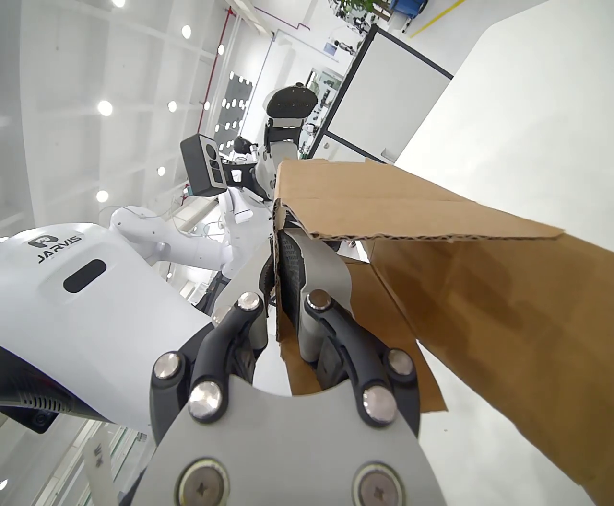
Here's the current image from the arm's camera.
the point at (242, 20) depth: 5289 millimetres
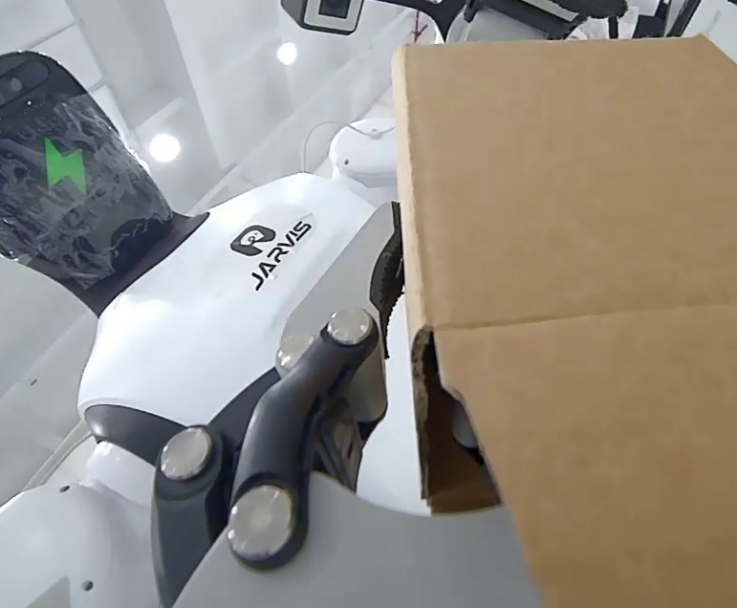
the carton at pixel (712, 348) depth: 52 millimetres
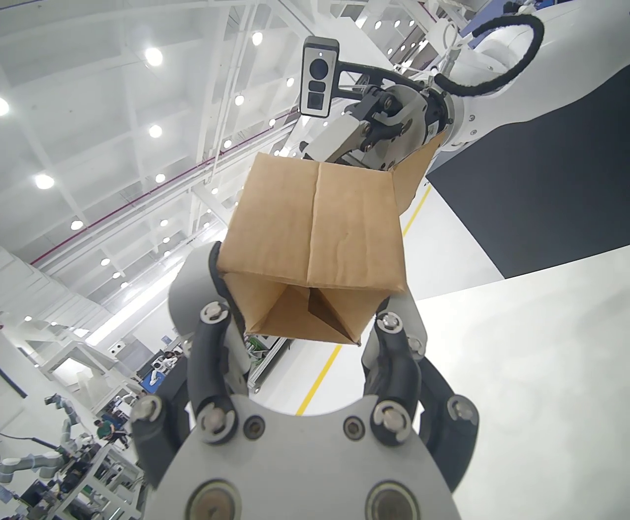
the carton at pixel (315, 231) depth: 113 millimetres
